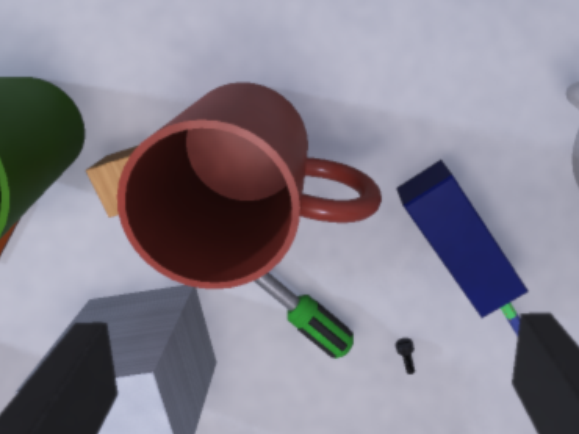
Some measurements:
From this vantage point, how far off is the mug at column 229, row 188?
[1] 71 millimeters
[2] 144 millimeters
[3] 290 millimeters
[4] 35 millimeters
3
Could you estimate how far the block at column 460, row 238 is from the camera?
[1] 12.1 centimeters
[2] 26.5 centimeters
2
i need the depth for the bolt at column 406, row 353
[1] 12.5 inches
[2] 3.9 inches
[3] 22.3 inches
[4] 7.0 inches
1
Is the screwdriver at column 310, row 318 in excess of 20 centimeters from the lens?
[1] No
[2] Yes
2
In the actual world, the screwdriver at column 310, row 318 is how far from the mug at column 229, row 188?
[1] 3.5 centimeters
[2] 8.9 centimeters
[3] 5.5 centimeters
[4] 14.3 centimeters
2
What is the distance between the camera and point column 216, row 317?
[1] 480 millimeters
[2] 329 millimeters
2
